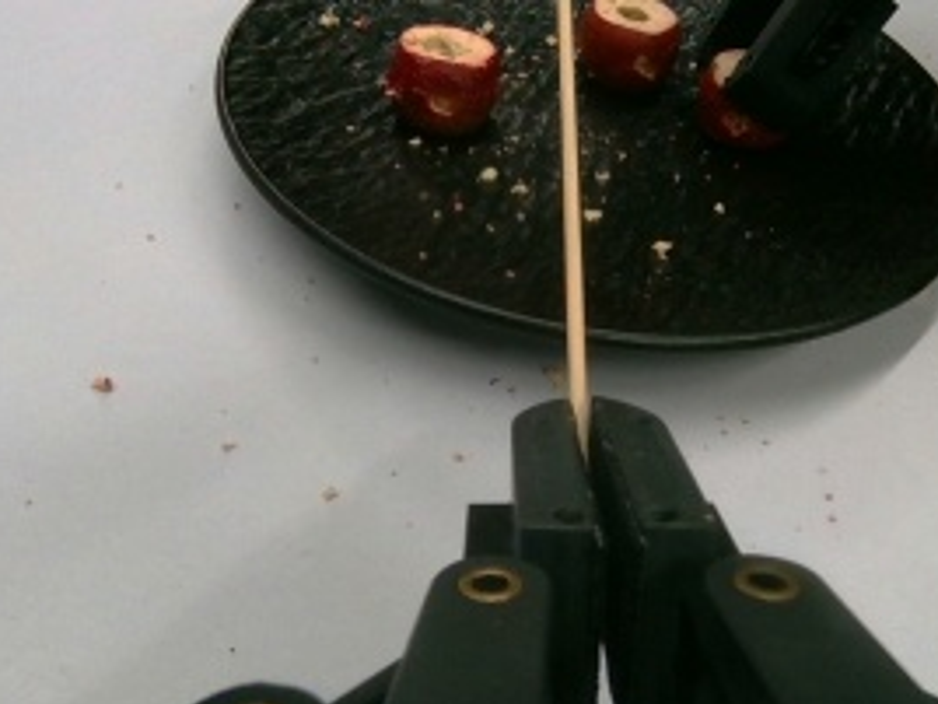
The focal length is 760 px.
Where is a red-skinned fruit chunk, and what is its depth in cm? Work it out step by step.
Location: (446, 61)
Edge pixels: (386, 80), (498, 80)
Apparent size = 498 - 386 = 112 px
Physical size ~ 3.0 cm
Depth = focal length * physical size / apparent size = 760 * 3.0 / 112 = 20.4 cm
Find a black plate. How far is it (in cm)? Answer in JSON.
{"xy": [813, 229], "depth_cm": 19.5}
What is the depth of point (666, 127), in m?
0.225
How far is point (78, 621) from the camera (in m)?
0.131
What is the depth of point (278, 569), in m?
0.140
